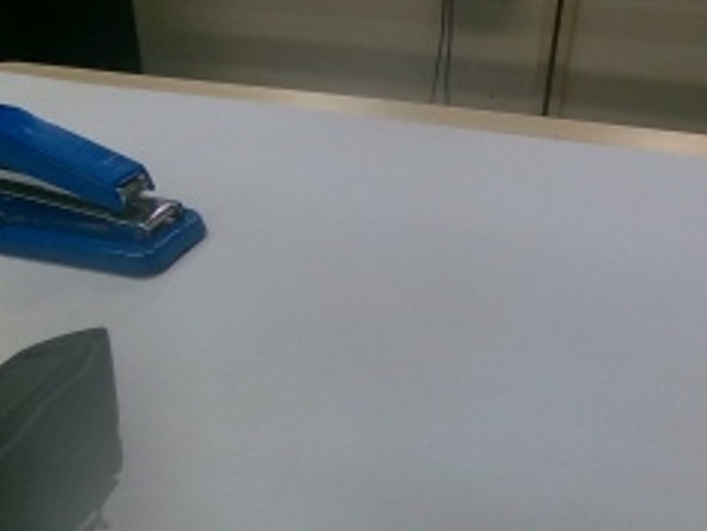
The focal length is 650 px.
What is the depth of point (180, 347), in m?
0.239
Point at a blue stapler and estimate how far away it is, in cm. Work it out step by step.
Location: (49, 201)
Opposite edges: (47, 261), (71, 132)
Size in the image = sqrt((71 - 47)^2 + (261 - 132)^2) = 131 px
Physical size: about 5.9 cm
Depth = focal length * physical size / size in the image = 650 * 5.9 / 131 = 29.3 cm
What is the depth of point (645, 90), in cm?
135.8
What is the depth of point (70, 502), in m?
0.077
